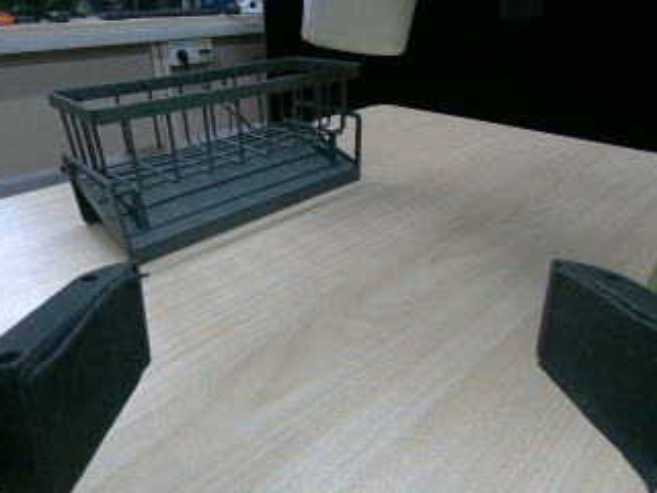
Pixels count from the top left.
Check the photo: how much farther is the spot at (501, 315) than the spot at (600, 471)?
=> about 81 millimetres
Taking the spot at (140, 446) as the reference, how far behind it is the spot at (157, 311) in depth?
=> about 77 millimetres
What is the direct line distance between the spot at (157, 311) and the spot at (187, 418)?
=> about 83 millimetres
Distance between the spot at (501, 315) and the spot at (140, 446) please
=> about 191 millimetres
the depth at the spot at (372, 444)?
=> about 177 millimetres
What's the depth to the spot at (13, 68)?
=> about 1248 millimetres
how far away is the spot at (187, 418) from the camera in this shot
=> about 186 millimetres
